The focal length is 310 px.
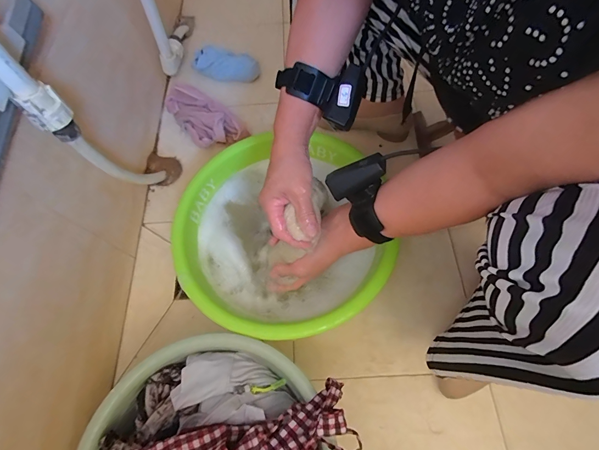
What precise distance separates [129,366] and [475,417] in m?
0.558

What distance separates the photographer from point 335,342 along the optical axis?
0.529 m

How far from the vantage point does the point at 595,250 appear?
148mm

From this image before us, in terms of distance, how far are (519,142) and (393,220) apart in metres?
0.144

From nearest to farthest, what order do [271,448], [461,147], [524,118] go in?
[524,118] → [461,147] → [271,448]

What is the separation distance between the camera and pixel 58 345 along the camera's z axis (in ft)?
1.342

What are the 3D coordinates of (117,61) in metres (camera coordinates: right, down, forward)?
(-0.345, -0.309, 0.599)

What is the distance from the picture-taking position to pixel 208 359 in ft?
1.352

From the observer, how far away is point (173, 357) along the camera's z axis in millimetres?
419

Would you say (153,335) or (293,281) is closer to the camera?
(293,281)

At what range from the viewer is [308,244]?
40.1 cm

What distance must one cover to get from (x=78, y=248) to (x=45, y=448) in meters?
0.251

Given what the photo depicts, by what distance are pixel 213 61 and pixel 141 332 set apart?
24.05 inches

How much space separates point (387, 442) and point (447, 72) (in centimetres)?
49.3

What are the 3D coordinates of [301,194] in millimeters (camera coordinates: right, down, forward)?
(3, -37, 381)

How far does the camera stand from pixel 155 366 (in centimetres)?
41.7

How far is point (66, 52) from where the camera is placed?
0.468 m

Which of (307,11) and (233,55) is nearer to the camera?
(307,11)

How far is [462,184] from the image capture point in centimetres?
27.5

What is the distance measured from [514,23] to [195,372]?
45.7 centimetres

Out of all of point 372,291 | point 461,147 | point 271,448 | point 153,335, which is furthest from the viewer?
point 153,335

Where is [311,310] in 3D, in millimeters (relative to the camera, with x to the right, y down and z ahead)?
(18, 133, 486)

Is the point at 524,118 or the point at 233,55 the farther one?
the point at 233,55
